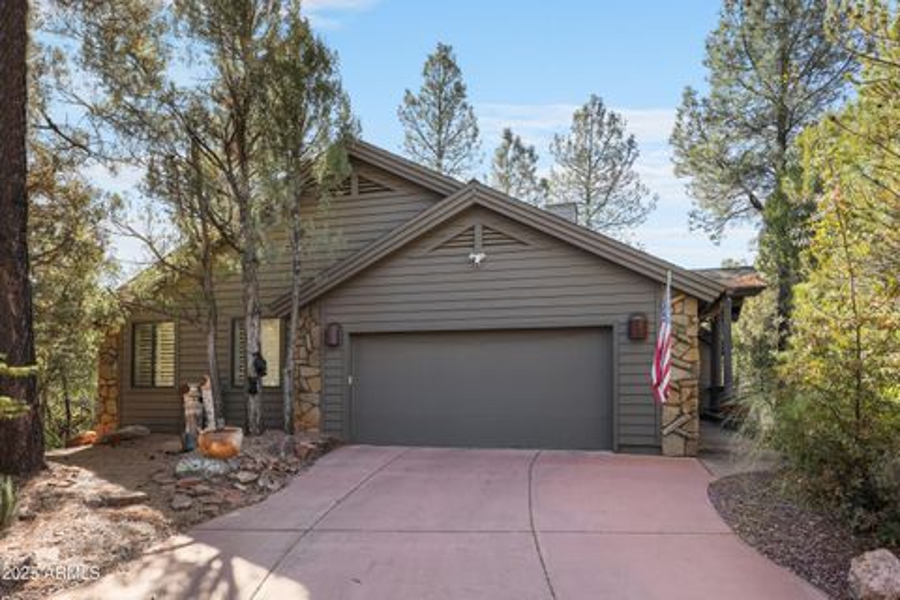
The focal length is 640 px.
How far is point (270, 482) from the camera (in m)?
7.533
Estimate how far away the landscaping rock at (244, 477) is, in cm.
749.0
